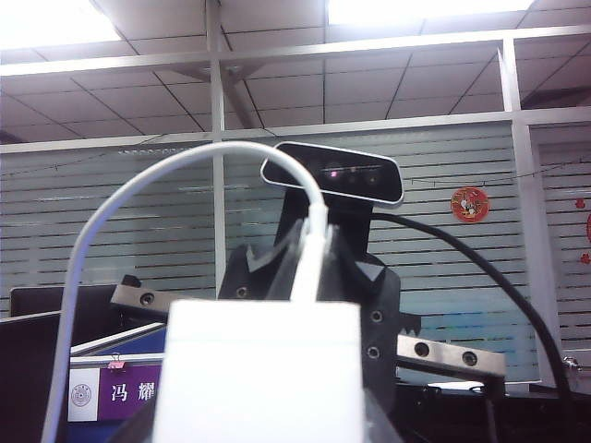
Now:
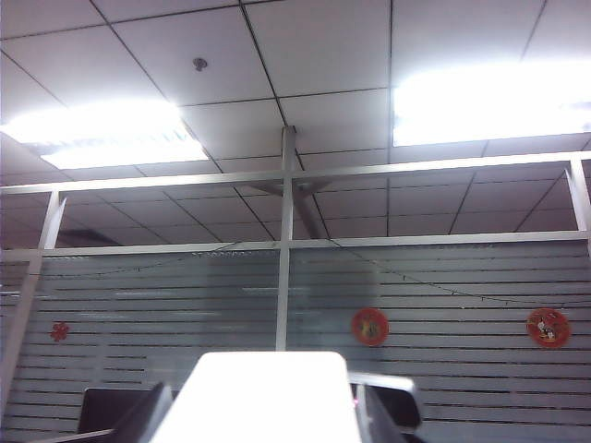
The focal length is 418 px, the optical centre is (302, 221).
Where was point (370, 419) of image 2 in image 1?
on the gripper
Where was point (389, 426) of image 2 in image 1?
on the gripper
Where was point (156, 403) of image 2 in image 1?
on the gripper
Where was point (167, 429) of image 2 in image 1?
on the gripper
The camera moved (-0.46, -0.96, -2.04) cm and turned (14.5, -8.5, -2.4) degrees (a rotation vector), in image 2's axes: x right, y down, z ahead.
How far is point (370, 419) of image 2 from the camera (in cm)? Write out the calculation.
Same point in image 1: it moves with the camera, so can't triangulate
Estimated depth ≈ 8.3 cm
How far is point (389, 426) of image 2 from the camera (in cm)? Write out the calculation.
Same point in image 1: it moves with the camera, so can't triangulate
Estimated depth ≈ 8.3 cm
